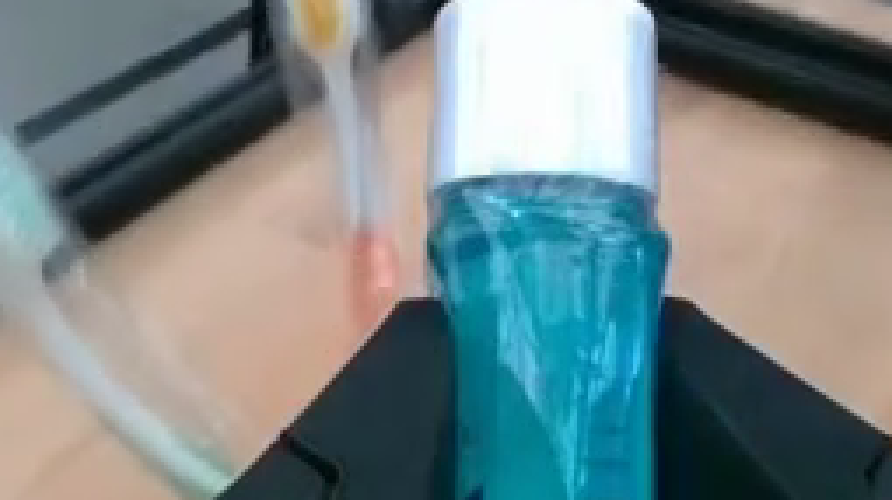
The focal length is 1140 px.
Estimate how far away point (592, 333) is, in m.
0.093
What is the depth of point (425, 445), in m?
0.075
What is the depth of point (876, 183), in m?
0.484
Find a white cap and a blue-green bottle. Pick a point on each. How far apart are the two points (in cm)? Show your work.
White cap: at (547, 43), depth ≈ 10.2 cm
Blue-green bottle: at (547, 243), depth ≈ 9.5 cm
Gap in the image plane ≈ 1.7 cm
Depth gap = 10.2 − 9.5 = 0.7 cm
Straight-line distance = √(gap in the image plane² + depth gap²) = √(1.7² + 0.7²) = 1.8 cm
